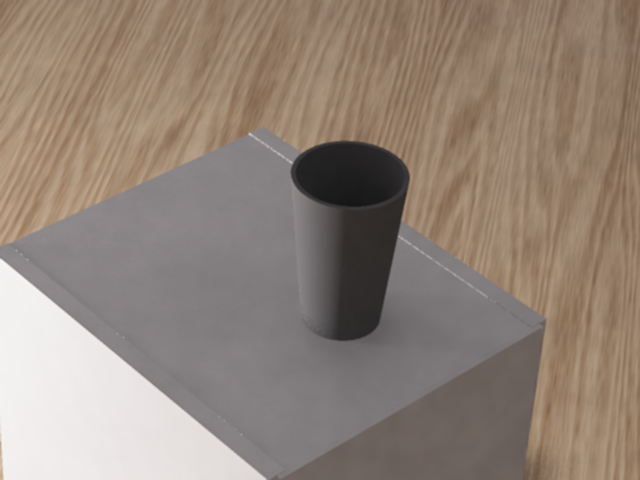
Operator: camera to the surface at 436,430 longer than camera to the surface at 178,150? Return a boolean.
Robot: False
Operator: camera to the surface at 469,324 longer than camera to the surface at 597,327? Return a boolean.
Robot: False
Operator: Measure the straight-line distance from the surface at 178,150 to the surface at 436,430. (Unit: m) A rough figure will do.
Robot: Straight line: 1.2m.
Operator: What's the distance to the cup at 346,236 from the camera position? (Unit: m) A rough figure will do.
Robot: The depth is 1.2m.
Operator: The surface at 435,361 is how far from the camera? (Unit: m) A rough figure will do.
Robot: Somewhere near 1.3m.
Operator: Find the distance between the surface at 186,259 and the camera. (Unit: m) A rough figure will do.
Robot: 1.4m from the camera.
Operator: How much distance lies between the surface at 597,327 and the surface at 186,259, point to point? (Unit: m) A rough figure will do.
Robot: Looks like 1.0m.
